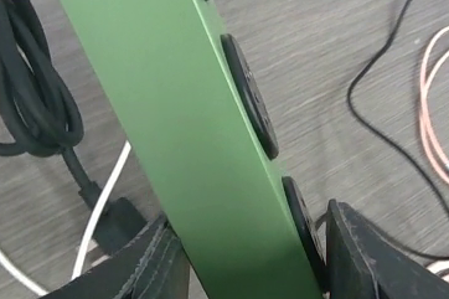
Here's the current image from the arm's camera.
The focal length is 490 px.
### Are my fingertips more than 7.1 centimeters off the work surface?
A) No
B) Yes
B)

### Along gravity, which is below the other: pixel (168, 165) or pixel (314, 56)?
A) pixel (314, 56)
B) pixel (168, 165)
A)

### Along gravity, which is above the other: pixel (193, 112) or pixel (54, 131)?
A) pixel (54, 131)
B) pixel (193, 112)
B)

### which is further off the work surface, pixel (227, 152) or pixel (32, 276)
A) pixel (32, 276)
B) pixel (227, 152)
B)

